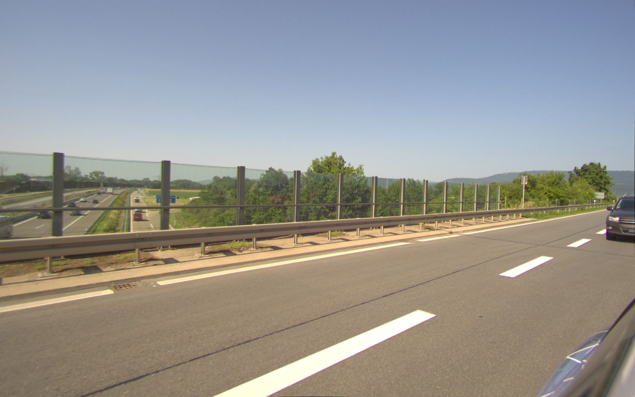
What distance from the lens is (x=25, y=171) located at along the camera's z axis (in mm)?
6165

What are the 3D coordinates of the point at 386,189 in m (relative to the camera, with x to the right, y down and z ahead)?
(12.27, -0.83, 55.14)

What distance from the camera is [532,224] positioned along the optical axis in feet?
58.7

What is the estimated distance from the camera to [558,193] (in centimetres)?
3758

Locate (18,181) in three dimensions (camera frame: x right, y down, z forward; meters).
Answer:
(-5.47, -0.24, 6.09)

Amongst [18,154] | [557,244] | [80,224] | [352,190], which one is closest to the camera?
[18,154]

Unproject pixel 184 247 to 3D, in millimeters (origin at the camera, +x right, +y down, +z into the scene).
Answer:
(-3157, 1240, 8050)

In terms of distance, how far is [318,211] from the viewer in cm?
3627

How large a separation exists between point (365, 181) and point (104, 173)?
1329 inches

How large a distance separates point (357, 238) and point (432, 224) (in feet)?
19.4

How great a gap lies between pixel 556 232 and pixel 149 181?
15553 millimetres

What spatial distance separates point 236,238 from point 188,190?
1.89m

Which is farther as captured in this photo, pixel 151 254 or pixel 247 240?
pixel 247 240

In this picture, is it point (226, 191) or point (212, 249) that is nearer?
point (212, 249)

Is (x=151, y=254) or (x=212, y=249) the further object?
(x=212, y=249)

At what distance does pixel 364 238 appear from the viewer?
10510 mm

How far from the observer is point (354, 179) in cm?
3657

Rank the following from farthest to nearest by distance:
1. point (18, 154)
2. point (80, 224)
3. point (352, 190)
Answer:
1. point (352, 190)
2. point (80, 224)
3. point (18, 154)

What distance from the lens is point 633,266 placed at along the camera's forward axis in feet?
23.2

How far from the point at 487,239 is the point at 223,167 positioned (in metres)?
9.04

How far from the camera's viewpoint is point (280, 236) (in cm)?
998

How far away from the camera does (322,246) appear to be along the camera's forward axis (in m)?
8.90

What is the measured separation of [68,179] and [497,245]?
10996 millimetres
